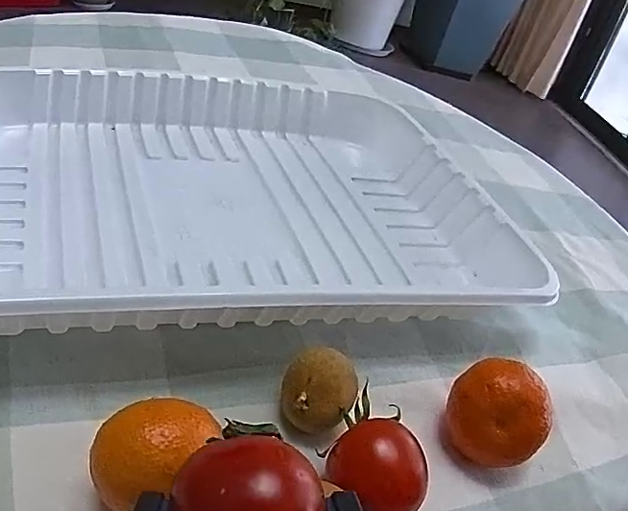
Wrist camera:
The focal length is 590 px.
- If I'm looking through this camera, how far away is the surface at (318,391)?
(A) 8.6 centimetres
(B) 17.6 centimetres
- B
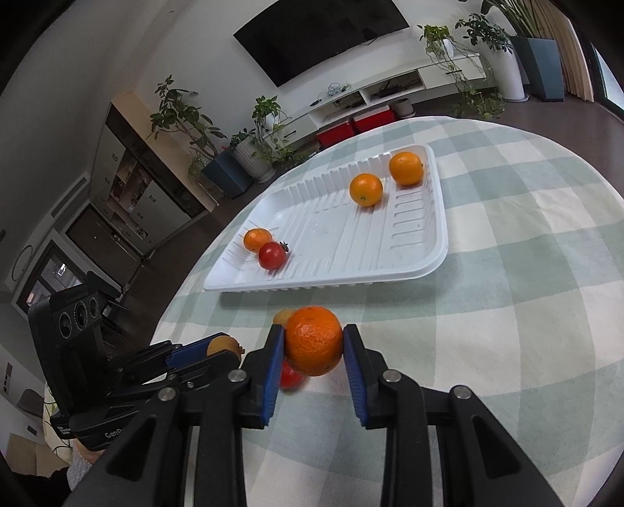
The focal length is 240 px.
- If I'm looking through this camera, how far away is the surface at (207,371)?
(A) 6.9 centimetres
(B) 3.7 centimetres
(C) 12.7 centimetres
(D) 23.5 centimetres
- C
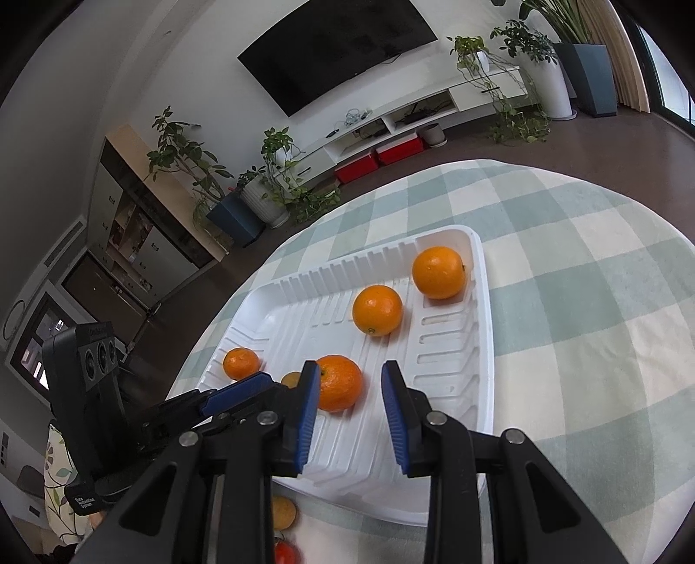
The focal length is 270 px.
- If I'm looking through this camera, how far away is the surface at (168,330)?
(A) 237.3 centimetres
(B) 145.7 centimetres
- A
